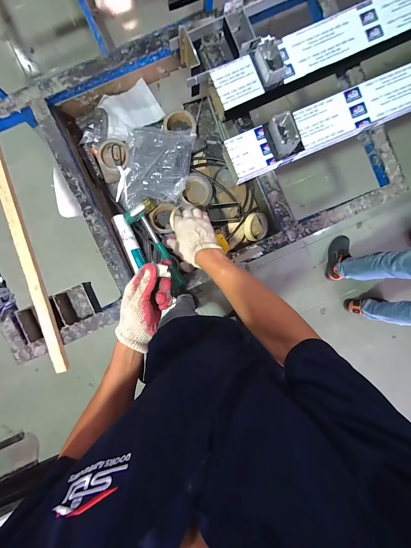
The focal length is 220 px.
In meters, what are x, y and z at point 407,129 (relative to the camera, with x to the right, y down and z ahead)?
(1.276, -0.913, 1.363)

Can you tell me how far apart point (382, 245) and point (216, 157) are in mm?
1391

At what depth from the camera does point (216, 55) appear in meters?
0.582

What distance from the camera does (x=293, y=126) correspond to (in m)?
0.526

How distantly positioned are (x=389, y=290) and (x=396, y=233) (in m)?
0.406

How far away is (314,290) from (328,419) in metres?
1.405

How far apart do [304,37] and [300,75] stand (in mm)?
93

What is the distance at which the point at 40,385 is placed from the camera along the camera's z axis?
1.475m

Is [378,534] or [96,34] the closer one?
[378,534]

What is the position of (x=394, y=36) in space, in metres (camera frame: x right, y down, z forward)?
(0.487, -0.612, 0.554)

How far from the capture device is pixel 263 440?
0.196 meters

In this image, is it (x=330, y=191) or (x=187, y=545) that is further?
(x=330, y=191)

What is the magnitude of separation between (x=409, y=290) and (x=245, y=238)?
143.4 centimetres

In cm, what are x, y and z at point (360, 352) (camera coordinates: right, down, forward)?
(117.3, 59.4, 162.5)

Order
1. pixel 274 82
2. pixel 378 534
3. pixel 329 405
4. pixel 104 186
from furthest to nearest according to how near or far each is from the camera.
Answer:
pixel 104 186 > pixel 274 82 > pixel 329 405 > pixel 378 534

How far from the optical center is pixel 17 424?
4.744 ft

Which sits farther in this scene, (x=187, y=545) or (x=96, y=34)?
(x=96, y=34)

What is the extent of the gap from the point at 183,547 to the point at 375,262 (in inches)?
49.37

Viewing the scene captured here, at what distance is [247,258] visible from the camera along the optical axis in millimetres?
604

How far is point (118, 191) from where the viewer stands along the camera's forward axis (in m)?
0.684

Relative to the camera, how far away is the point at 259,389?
27.4 centimetres

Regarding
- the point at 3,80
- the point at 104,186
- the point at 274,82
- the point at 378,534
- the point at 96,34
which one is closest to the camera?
the point at 378,534

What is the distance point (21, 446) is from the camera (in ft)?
4.714
